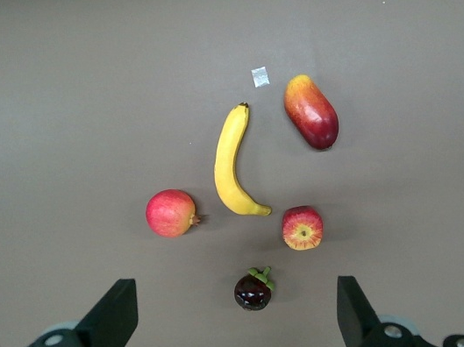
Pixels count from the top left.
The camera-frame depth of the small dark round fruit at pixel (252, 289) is fifty-four centimetres.
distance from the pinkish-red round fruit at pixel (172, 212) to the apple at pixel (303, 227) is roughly twenty centimetres
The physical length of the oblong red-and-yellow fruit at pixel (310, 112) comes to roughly eleven centimetres.
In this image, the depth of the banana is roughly fifty-five centimetres.
